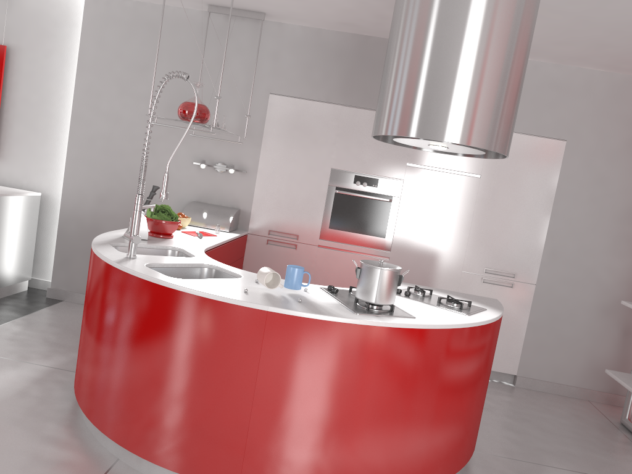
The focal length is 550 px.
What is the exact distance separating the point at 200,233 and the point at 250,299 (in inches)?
69.6

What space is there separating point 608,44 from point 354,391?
295cm

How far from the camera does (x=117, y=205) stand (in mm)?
4672

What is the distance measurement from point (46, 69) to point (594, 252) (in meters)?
4.90

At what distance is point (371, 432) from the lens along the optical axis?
230 cm

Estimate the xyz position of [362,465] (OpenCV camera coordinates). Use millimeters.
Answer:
(197, 966, 2313)

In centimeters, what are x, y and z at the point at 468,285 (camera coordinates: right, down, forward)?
(125, 40, 449)

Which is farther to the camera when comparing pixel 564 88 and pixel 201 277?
pixel 564 88

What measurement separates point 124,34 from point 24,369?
2772mm

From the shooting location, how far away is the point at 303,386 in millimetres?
2210

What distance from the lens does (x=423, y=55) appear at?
91.3 inches

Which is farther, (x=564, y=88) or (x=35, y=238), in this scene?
(x=35, y=238)

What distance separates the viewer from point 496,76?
7.51 ft

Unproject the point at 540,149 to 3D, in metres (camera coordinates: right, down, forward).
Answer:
(1.78, -0.69, 4.34)

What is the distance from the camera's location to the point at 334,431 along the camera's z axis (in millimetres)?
2255

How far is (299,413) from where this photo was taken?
222cm

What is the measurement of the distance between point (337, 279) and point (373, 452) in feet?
7.62

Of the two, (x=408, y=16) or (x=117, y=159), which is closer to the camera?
(x=408, y=16)

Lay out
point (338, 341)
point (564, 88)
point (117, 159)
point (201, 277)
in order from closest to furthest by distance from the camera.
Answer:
point (338, 341), point (201, 277), point (564, 88), point (117, 159)

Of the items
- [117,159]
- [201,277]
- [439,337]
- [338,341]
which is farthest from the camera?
[117,159]

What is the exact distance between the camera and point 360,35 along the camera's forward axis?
4.38 meters

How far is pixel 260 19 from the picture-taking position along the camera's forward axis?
4.24 metres

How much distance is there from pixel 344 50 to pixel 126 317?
9.53 feet
